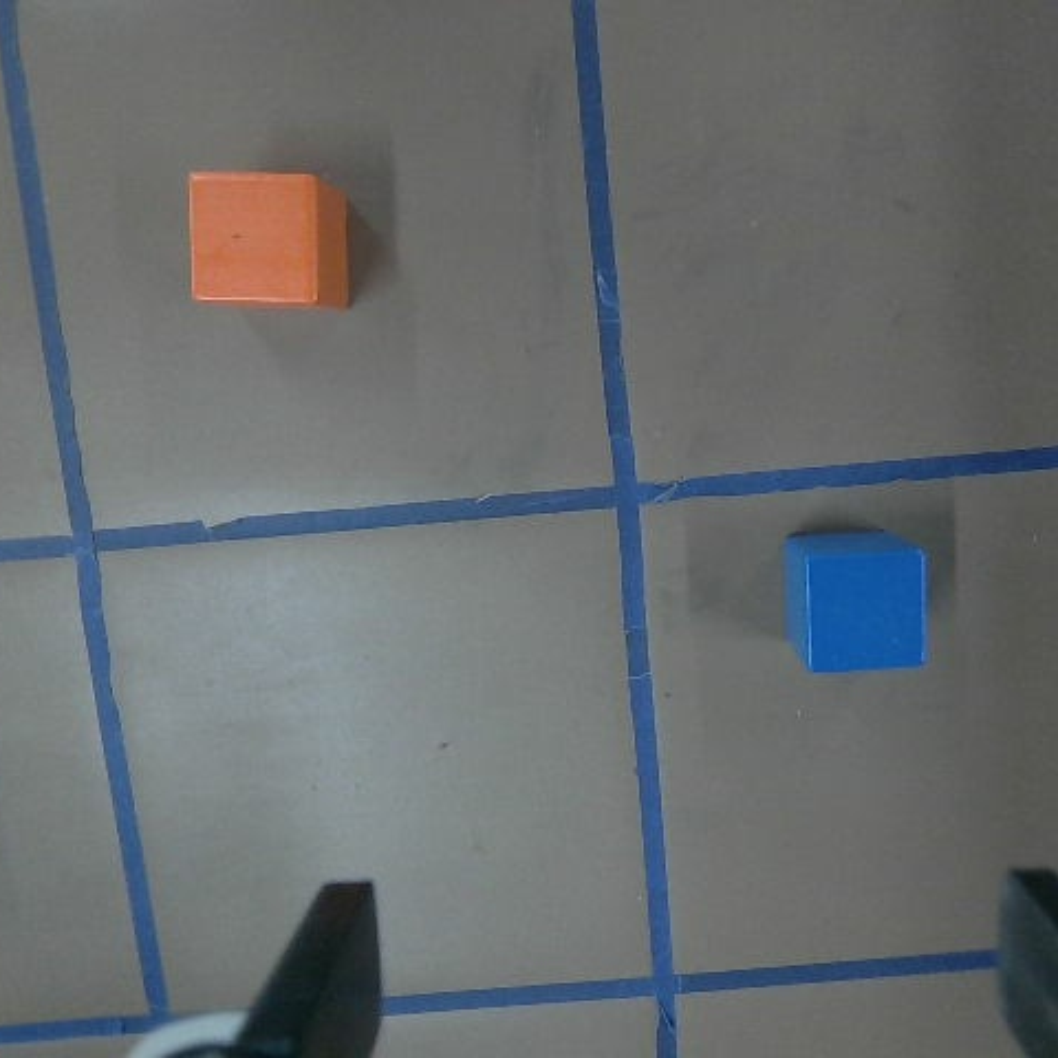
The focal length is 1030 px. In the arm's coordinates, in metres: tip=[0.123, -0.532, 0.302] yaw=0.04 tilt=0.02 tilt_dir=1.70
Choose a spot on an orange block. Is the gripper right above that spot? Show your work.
Orange block: at (265, 230)
Going straight down, the gripper lands at: (636, 597)
Gap right in the image ≈ -0.140 m
Gap up in the image ≈ 0.156 m
Image right, in the arm's axes = (cos(yaw), sin(yaw)) = (cos(0.04), sin(0.04)) = (0.999, 0.040)
Image up, in the arm's axes = (-sin(yaw), cos(yaw)) = (-0.040, 0.999)
Move = gap right × image right + gap up × image up = -0.140 × (0.999, 0.040) + 0.156 × (-0.040, 0.999) = (-0.146, 0.150) m
New position = tip + move = (0.123, -0.532) + (-0.146, 0.150) = (-0.023, -0.382) m
Distance to move = √((-0.146)² + 0.150²) = 0.209 m
Lined up (within 0.02 m)? 0.209 ≥ 0.02, so no
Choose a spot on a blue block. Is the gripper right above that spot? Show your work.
Blue block: at (854, 583)
Going straight down, the gripper lands at: (636, 597)
Gap right in the image ≈ 0.088 m
Gap up in the image ≈ 0.012 m
Image right, in the arm's axes = (cos(yaw), sin(yaw)) = (cos(0.04), sin(0.04)) = (0.999, 0.040)
Image up, in the arm's axes = (-sin(yaw), cos(yaw)) = (-0.040, 0.999)
Move = gap right × image right + gap up × image up = 0.088 × (0.999, 0.040) + 0.012 × (-0.040, 0.999) = (0.087, 0.016) m
New position = tip + move = (0.123, -0.532) + (0.087, 0.016) = (0.210, -0.516) m
Distance to move = √(0.087² + 0.016²) = 0.088 m
Lined up (within 0.02 m)? 0.088 ≥ 0.02, so no
